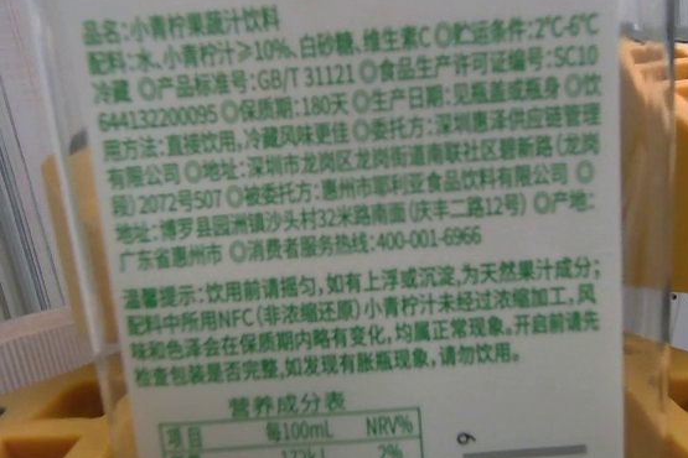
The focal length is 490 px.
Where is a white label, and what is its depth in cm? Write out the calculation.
Pixel: (345, 81)
Edge pixels: (96, 174), (619, 174)
Apparent size = 619 - 96 = 523 px
True size ≈ 5.2 cm
Distance = focal length * true size / apparent size = 490 * 5.2 / 523 = 4.9 cm
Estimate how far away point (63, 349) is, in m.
0.555
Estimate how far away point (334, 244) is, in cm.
4.9
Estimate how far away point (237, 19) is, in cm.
4.6
